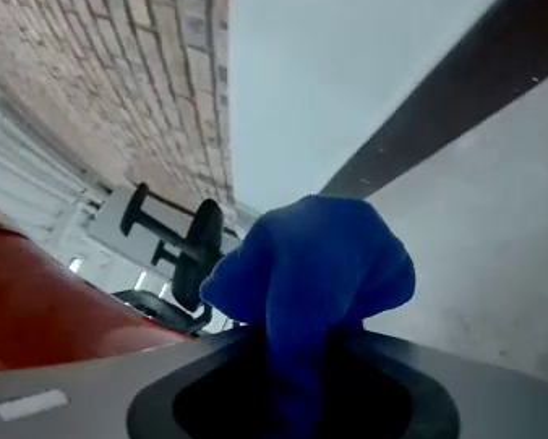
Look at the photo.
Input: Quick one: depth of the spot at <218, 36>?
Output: 32.5 cm
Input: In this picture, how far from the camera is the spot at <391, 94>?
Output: 24.6 cm
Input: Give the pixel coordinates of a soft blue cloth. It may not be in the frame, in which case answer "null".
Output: <308, 261>
